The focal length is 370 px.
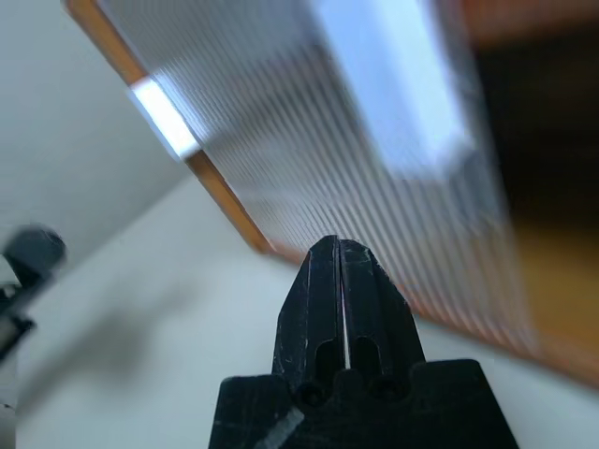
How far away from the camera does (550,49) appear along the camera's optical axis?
0.323 ft

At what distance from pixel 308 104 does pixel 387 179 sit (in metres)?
0.051

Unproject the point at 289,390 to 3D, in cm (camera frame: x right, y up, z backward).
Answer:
(-0.1, -2.7, -6.0)

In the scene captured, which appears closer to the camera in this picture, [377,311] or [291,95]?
[377,311]

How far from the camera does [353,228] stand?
0.692 ft

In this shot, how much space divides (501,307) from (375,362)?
125 mm

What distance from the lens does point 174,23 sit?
206 millimetres

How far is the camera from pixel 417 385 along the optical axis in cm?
5.8

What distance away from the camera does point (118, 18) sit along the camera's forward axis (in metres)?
0.250

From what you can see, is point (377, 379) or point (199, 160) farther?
point (199, 160)

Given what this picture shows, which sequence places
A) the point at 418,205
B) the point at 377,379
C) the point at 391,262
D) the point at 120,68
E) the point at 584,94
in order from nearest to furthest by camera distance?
the point at 377,379
the point at 584,94
the point at 418,205
the point at 391,262
the point at 120,68

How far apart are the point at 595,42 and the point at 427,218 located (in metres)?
0.086

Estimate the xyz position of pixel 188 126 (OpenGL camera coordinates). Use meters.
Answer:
(-0.083, 0.076, -0.284)

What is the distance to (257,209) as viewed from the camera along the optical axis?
295 mm

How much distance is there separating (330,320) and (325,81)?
0.380ft

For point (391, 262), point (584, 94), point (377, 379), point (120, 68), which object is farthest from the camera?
point (120, 68)

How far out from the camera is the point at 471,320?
0.184m

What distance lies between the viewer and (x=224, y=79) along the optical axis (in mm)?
208

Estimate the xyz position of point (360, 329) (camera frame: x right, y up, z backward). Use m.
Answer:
(0.013, -0.021, -0.072)

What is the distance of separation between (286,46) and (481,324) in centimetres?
16.0

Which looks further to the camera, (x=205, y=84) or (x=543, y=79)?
(x=205, y=84)

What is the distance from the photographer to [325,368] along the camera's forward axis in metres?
0.069

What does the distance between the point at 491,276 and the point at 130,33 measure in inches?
10.62
